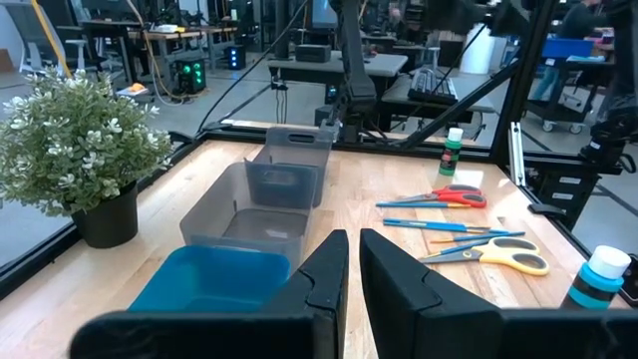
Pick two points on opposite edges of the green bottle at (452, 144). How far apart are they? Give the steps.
True span ~ 10.3 cm
Endpoints: (445, 175), (457, 128)
Apparent span = sqrt((457 - 445)**2 + (175 - 128)**2) = 49 px
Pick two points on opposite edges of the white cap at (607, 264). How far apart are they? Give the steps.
True span ~ 3.1 cm
Endpoints: (602, 276), (616, 248)
Apparent span = sqrt((616 - 602)**2 + (276 - 248)**2) = 31 px
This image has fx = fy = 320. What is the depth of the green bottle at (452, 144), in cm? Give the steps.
Depth = focal length * true span / apparent span = 320 * 10.3 / 49 = 67.3 cm
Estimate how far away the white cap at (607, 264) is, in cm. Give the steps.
Depth = focal length * true span / apparent span = 320 * 3.1 / 31 = 32.0 cm
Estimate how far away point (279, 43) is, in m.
1.167
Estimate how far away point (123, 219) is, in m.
0.429
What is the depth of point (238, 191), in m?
0.519
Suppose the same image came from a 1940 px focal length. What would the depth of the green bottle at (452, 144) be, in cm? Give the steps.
Depth = focal length * true span / apparent span = 1940 * 10.3 / 49 = 407.8 cm
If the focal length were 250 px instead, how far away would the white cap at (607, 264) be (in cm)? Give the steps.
Depth = focal length * true span / apparent span = 250 * 3.1 / 31 = 25.0 cm
